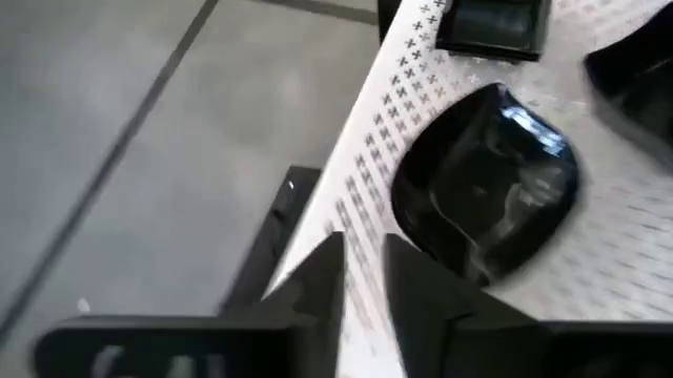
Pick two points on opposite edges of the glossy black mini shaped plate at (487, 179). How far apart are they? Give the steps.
Actual span ≈ 7.9 cm
Edges: (422, 133), (547, 237)
Span in the image = √((547 - 422)² + (237 - 133)²) = 163 px
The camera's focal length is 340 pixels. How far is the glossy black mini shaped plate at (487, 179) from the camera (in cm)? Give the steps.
Distance = focal length × actual span / span in the image = 340 × 7.9 / 163 = 16.5 cm
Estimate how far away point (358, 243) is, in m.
0.198
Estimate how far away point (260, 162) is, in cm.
138.2
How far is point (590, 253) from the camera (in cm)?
17.5
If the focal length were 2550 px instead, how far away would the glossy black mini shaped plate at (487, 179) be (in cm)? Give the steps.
Distance = focal length × actual span / span in the image = 2550 × 7.9 / 163 = 123.6 cm
